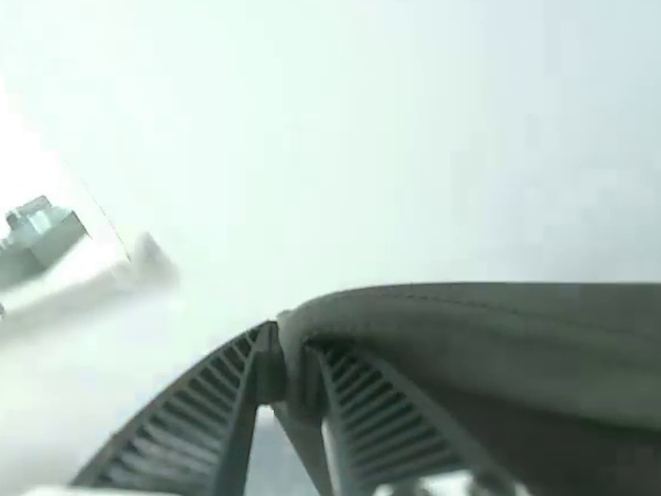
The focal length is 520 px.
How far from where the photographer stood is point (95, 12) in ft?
1.573

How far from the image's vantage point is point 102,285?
60.3 centimetres

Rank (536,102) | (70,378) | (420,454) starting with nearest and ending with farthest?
(420,454), (536,102), (70,378)

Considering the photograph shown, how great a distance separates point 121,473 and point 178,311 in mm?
553

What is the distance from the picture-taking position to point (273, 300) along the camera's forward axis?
58.7 cm

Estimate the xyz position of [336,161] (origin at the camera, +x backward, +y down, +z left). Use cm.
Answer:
(-50.3, -8.3, -0.6)

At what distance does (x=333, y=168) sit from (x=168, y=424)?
1.403 ft

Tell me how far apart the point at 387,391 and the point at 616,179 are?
0.453m

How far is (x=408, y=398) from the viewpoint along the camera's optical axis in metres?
0.103

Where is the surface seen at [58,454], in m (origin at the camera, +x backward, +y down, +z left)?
(-0.768, 0.305, 0.401)

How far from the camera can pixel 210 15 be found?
0.462m

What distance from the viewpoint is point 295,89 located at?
479 millimetres

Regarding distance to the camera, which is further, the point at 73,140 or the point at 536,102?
the point at 73,140

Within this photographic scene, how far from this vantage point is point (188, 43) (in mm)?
476

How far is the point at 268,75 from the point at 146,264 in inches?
10.17

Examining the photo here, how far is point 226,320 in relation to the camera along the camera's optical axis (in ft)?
2.001

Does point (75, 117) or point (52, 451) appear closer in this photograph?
point (75, 117)

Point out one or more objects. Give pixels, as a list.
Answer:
- olive shirt [506, 349]
